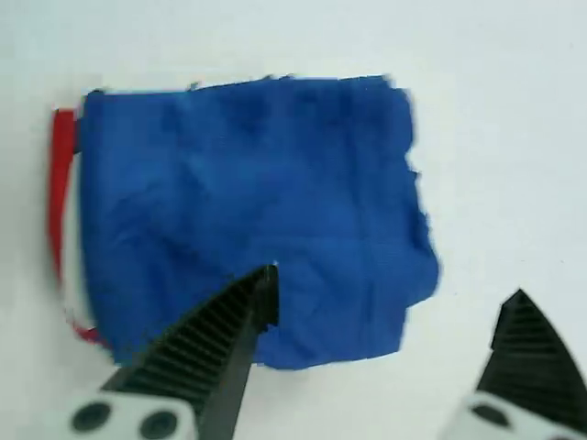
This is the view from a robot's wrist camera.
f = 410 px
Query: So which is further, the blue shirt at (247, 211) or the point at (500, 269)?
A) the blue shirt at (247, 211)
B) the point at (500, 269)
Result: B) the point at (500, 269)
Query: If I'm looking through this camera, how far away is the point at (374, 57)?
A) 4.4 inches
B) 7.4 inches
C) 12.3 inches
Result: C) 12.3 inches
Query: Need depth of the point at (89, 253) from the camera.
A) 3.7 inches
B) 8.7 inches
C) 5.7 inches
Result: B) 8.7 inches
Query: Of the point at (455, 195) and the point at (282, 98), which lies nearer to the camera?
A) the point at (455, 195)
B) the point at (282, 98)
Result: B) the point at (282, 98)
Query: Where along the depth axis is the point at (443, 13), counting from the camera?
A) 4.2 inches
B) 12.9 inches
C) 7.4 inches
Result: B) 12.9 inches
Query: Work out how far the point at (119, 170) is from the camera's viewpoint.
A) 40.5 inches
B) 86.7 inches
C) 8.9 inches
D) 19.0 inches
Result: C) 8.9 inches
